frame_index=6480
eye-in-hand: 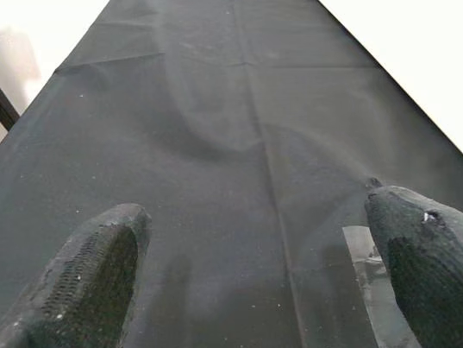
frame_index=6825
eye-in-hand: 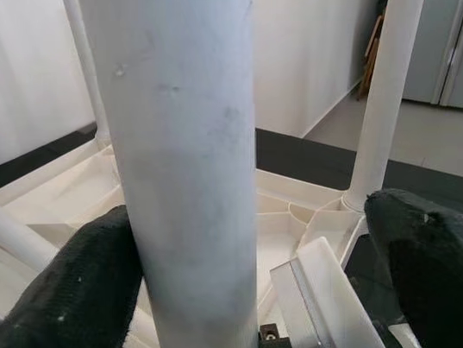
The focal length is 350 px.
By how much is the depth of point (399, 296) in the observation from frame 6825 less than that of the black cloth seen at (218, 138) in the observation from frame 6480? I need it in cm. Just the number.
18.4
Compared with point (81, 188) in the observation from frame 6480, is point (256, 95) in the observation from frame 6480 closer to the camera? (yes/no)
No.
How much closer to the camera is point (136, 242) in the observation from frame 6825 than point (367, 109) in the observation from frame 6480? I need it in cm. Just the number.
20.9
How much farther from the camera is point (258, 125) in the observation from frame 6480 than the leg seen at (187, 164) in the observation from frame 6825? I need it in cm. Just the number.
20.9
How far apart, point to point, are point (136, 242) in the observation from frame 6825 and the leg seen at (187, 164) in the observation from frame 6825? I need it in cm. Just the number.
2.6
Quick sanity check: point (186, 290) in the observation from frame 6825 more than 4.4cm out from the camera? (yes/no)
Yes.
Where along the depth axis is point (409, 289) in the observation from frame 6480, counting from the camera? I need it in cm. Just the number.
7.9
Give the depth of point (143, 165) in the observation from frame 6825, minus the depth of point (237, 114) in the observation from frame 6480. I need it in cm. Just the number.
-21.7
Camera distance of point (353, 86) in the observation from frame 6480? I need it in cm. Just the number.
31.6
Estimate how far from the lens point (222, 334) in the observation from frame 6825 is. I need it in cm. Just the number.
8.6
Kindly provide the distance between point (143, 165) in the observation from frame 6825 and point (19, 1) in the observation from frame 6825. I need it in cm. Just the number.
62.0
